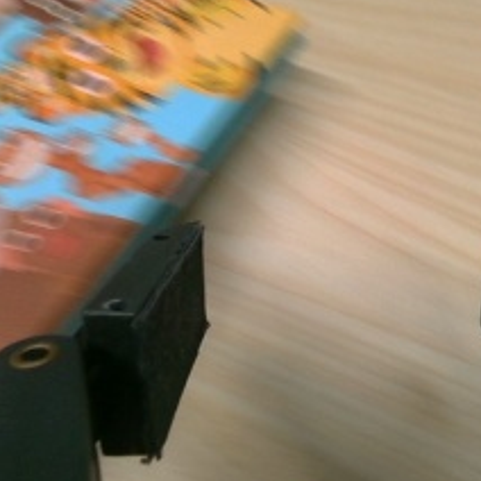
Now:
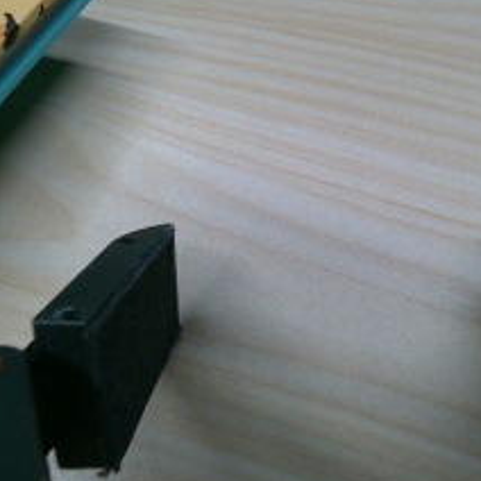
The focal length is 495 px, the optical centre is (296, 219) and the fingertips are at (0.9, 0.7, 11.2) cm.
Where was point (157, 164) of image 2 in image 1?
[342, 187]
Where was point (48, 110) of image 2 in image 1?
[252, 133]
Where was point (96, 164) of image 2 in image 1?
[292, 182]
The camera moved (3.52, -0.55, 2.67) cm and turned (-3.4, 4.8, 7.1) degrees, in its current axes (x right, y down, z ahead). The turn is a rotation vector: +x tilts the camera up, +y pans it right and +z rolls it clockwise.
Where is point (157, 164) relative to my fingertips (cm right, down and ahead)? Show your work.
In image 1: (342, 187)
Lens distortion: small
Corrected for the turn = (342, 187) rotated by (3.4, -4.8, -7.1) degrees = (295, 155)
Parallax in x = 295 - 157 = 138 px
Pixels from centre = 295 - 296 = -1 px
Depth = (focal length * move right - pixels from centre * move ahead) / parallax = (495 * 3.52 - (-1) * 2.67) / 138 = (1742.4 - (-2.67)) / 138 = 1745.07 / 138 = 12.6 cm
Right of the camera = (x - centre x) * depth / focal length = (157 - 296) * 12.6 / 495 = -3.5 cm
Down from the camera = (y - centre y) * depth / focal length = (164 - 219) * 12.6 / 495 = -1.4 cm
From the fingertips = (right, down, depth) - fingertips = (-3.5, -1.4, 12.6) - (0.9, 0.7, 11.2) = (-4.4, -2.1, 1.4) cm
Between the fingers? no
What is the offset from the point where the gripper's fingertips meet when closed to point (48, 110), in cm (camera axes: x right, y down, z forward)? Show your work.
In image 1: (252, 133)
Lens distortion: small
Corrected for the turn = (252, 133) rotated by (3.4, -4.8, -7.1) degrees = (197, 110)
Parallax in x = 197 - 48 = 149 px
Pixels from centre = 197 - 296 = -99 px
Depth = (focal length * move right - pixels from centre * move ahead) / parallax = (495 * 3.52 - (-99) * 2.67) / 149 = (1742.4 - (-264.33)) / 149 = 2006.73 / 149 = 13.5 cm
Right of the camera = (x - centre x) * depth / focal length = (48 - 296) * 13.5 / 495 = -6.8 cm
Down from the camera = (y - centre y) * depth / focal length = (110 - 219) * 13.5 / 495 = -3.0 cm
From the fingertips = (right, down, depth) - fingertips = (-6.8, -3.0, 13.5) - (0.9, 0.7, 11.2) = (-7.7, -3.7, 2.3) cm
Between the fingers? no
